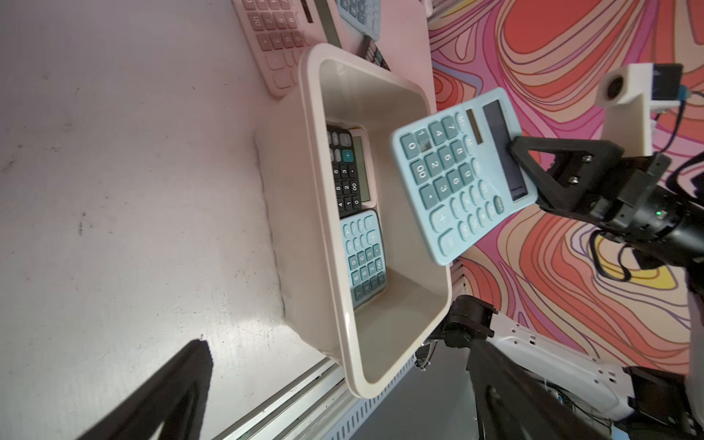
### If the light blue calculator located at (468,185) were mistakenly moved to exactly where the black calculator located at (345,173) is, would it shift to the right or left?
Left.

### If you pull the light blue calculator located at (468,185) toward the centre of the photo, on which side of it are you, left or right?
Left.

